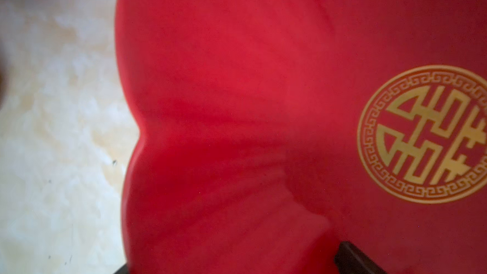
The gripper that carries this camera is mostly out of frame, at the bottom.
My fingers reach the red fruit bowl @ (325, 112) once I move 4.0 cm right, 6.1 cm up and 3.3 cm forward.
